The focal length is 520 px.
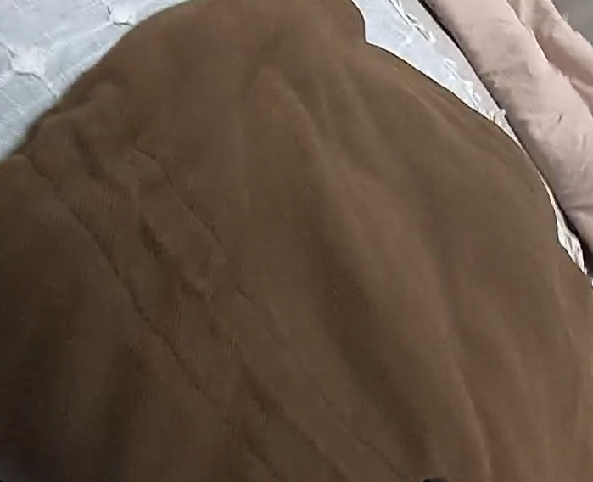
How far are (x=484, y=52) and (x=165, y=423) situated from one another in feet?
2.584

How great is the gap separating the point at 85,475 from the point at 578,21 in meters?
2.345

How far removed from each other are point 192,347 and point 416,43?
498 mm

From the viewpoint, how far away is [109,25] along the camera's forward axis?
20.0 cm

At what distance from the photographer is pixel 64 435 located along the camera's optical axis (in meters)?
0.098

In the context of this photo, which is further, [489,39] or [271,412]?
[489,39]

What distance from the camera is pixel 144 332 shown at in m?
0.108

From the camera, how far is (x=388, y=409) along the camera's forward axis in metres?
0.143

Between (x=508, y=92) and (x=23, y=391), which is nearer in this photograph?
(x=23, y=391)

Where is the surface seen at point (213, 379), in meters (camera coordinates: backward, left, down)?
(-0.113, 0.018, 0.031)

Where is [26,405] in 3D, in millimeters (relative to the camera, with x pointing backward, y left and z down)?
(-97, 57, 34)

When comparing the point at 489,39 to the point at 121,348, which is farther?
the point at 489,39

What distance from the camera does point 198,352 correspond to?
11.3 cm

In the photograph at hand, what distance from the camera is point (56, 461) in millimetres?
98

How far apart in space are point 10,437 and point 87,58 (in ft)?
0.467

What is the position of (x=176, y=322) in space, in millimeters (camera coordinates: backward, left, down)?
(-113, 27, 18)

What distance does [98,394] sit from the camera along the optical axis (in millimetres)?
101

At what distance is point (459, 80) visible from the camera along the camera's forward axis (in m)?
0.581

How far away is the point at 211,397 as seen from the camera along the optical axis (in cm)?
11.1

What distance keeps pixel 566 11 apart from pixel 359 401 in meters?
2.262

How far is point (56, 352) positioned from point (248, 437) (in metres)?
0.047
